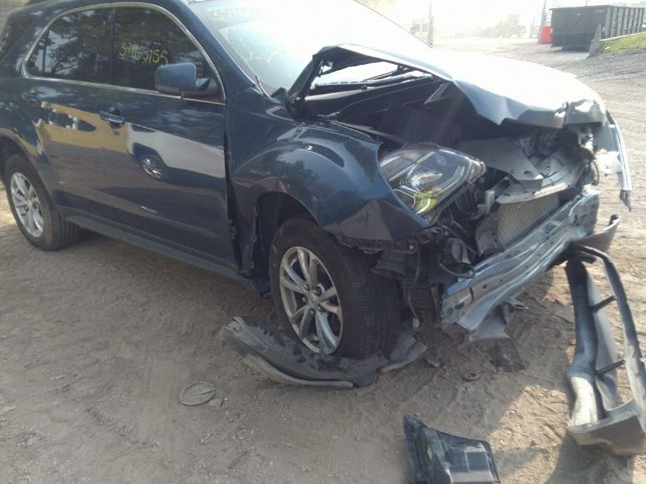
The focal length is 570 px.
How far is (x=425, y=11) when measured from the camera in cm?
6154

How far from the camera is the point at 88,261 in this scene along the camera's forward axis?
504 cm

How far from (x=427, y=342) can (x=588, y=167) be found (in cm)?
150

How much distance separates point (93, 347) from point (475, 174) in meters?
2.66

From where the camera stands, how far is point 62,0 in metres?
4.62

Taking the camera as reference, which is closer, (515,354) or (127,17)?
(515,354)

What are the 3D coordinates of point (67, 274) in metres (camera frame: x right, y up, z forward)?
(-2.16, -0.28, 4.82)

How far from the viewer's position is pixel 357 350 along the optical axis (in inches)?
116

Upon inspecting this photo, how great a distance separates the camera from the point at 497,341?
3.38m

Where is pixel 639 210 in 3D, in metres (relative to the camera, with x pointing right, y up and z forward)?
(2.79, 0.28, 5.08)

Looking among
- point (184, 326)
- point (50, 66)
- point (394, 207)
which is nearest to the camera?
point (394, 207)

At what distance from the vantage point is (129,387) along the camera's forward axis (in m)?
3.29

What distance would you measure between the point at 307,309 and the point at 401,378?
65 cm

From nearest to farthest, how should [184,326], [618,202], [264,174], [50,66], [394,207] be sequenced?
[394,207] → [264,174] → [184,326] → [50,66] → [618,202]

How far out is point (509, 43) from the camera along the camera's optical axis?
3455cm

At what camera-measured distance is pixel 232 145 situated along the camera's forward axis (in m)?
3.19

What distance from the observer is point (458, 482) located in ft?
7.49

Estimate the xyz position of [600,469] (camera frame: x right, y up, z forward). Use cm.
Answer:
(120, -98, 246)

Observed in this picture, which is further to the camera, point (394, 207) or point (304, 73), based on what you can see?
point (304, 73)

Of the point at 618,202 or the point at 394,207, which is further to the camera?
the point at 618,202

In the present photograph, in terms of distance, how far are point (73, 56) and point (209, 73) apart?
5.41ft

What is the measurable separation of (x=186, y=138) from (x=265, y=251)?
32.5 inches

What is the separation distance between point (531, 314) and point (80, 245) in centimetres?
407
